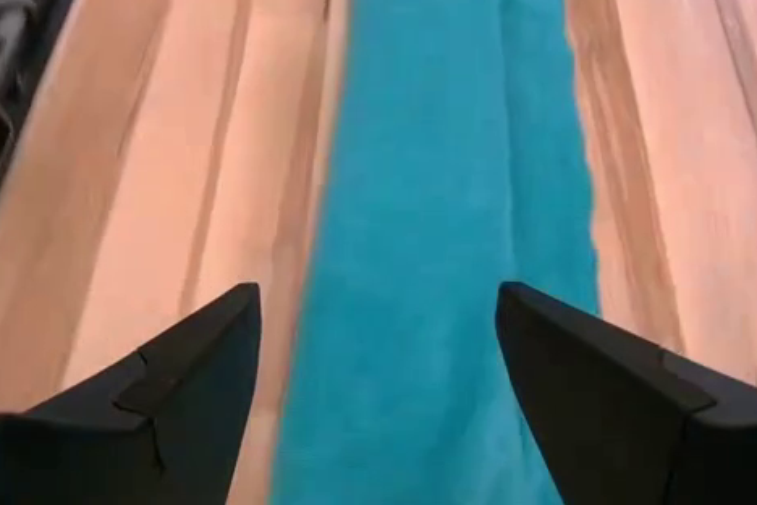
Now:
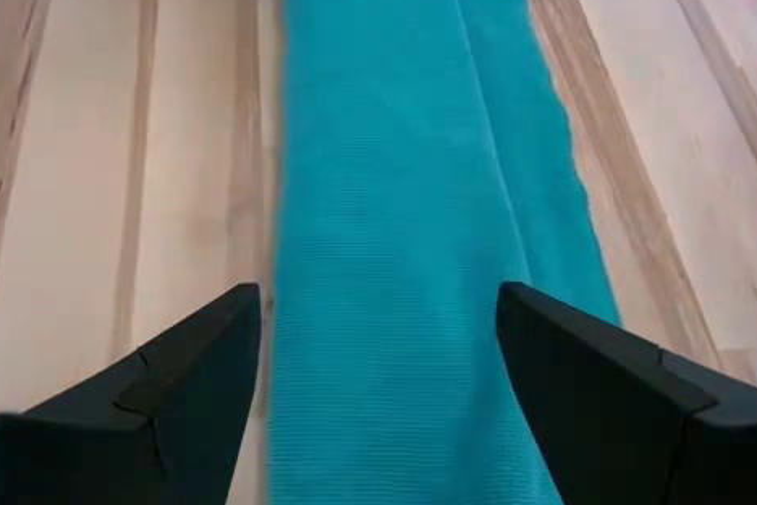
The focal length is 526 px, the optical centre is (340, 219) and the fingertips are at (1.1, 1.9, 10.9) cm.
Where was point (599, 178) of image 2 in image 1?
[613, 247]
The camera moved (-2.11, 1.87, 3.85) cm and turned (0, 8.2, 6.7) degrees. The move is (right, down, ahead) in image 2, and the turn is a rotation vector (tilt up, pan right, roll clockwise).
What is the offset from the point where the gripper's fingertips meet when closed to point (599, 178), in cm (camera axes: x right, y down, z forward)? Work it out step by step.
Match in image 1: (613, 247)
Lens distortion: small
Corrected for the turn = (613, 247) rotated by (0, -8.2, -6.7) degrees = (525, 219)
Disparity in x = 525 - 599 = -74 px
Pixels from centre = 525 - 340 = 185 px
Depth = (focal length * move right - pixels from centre * move ahead) / disparity = (526 * (-2.11) - 185 * 3.85) / (-74) = (-1109.86 - 712.25) / (-74) = -1822.11 / (-74) = 24.6 cm
Right of the camera = (x - centre x) * depth / focal length = (599 - 340) * 24.6 / 526 = 12.1 cm
Down from the camera = (y - centre y) * depth / focal length = (178 - 219) * 24.6 / 526 = -1.9 cm
From the fingertips = (right, down, depth) - fingertips = (12.1, -1.9, 24.6) - (1.1, 1.9, 10.9) = (11.0, -3.8, 13.7) cm
Between the fingers? no
